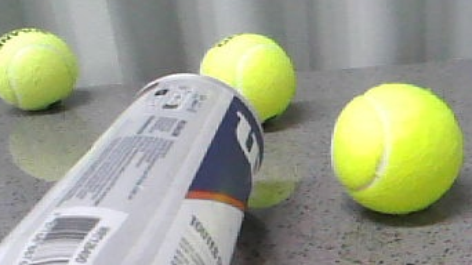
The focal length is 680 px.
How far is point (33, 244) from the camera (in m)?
0.20
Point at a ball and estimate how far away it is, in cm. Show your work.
Position in the image: (396, 146)
Opposite edges: (331, 149), (463, 149)
Size in the image = 463 − 331 = 132 px
Physical size ≈ 6.5 cm
Depth = focal length × physical size ÷ size in the image = 680 × 6.5 ÷ 132 = 33.5 cm
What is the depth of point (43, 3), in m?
0.62
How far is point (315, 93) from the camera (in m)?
0.58
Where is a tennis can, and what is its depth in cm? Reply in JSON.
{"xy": [118, 261], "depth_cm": 19.6}
